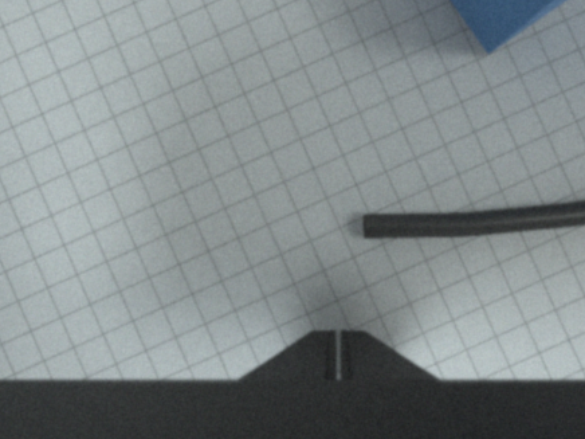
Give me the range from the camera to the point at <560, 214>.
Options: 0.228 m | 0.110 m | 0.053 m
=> 0.110 m
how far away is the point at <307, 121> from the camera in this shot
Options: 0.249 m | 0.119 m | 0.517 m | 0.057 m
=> 0.119 m
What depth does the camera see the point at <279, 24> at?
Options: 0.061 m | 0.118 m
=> 0.118 m
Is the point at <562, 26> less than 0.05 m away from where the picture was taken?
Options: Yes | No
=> No
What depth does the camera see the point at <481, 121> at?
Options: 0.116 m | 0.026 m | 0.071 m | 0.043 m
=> 0.116 m
